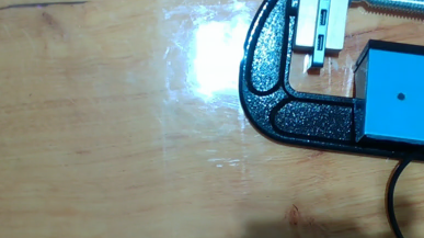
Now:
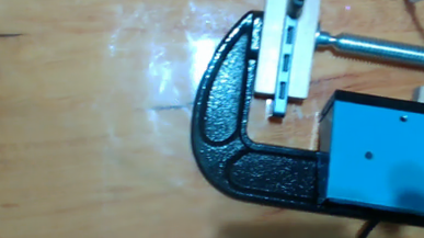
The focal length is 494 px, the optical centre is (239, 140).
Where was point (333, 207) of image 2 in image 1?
[369, 147]
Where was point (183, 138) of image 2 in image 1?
[232, 90]
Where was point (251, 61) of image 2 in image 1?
[291, 18]
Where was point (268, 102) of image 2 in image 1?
[307, 56]
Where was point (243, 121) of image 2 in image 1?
[286, 72]
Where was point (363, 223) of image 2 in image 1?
[395, 163]
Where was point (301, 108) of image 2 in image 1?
[337, 60]
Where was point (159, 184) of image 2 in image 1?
[211, 132]
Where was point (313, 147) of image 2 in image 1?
[349, 95]
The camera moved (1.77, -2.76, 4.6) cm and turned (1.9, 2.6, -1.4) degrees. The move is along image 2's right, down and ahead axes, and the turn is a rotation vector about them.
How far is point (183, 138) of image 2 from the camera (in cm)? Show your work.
Same point in image 1: (232, 90)
Lens distortion: small
With the camera's turn undone = (232, 90) rotated by (-1.9, -2.6, 1.4) degrees = (211, 106)
Parallax in y = 106 − 138 = -32 px
Pixels from centre = 106 − 140 = -34 px
Depth = (focal length × move down − pixels from centre × move ahead) / parallax = (494 × (-2.76) − (-34) × 4.6) / (-32) = (-1363.44 − (-156.4)) / (-32) = -1207.04 / (-32) = 37.7 cm
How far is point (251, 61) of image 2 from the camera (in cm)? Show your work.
Same point in image 1: (291, 18)
Lens distortion: small
With the camera's turn undone = (291, 18) rotated by (-1.9, -2.6, 1.4) degrees = (271, 37)
Parallax in y = 37 − 61 = -24 px
Pixels from centre = 37 − 140 = -103 px
Depth = (focal length × move down − pixels from centre × move ahead) / parallax = (494 × (-2.76) − (-103) × 4.6) / (-24) = (-1363.44 − (-473.8)) / (-24) = -889.64 / (-24) = 37.1 cm
